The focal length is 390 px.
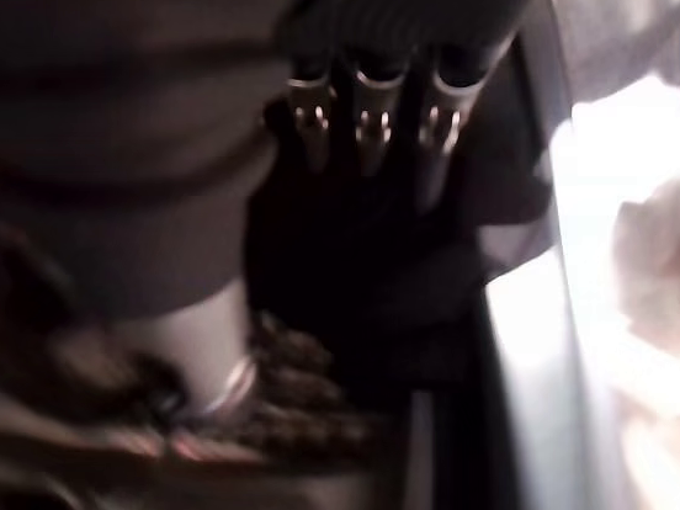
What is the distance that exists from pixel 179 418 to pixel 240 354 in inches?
1.34

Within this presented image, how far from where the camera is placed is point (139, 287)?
0.255ft

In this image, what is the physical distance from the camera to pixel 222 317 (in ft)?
0.313

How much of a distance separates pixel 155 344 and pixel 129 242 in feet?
0.112

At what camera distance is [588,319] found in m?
0.157

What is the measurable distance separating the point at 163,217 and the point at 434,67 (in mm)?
76

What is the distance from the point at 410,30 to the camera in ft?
0.210

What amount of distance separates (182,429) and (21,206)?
97 mm

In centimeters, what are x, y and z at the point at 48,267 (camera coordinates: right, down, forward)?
(-8.4, 0.4, 10.9)

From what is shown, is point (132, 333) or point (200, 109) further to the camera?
point (132, 333)

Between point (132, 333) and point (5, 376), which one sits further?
point (5, 376)

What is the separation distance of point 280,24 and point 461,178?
0.414ft

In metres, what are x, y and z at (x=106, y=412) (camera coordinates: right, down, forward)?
(-0.082, 0.055, 0.131)

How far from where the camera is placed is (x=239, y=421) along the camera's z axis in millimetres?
138

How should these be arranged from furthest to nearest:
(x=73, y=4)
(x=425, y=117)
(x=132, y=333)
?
(x=425, y=117)
(x=132, y=333)
(x=73, y=4)

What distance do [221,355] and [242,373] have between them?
0.056 ft

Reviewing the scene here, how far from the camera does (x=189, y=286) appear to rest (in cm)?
8.3

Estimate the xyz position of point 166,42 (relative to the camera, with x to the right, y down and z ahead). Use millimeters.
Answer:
(-21, -26, 48)

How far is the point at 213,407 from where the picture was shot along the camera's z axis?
12.3cm

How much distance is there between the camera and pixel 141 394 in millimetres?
125

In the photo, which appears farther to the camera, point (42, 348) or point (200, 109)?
point (42, 348)

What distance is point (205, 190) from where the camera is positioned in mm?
68

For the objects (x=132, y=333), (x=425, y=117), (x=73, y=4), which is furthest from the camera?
(x=425, y=117)
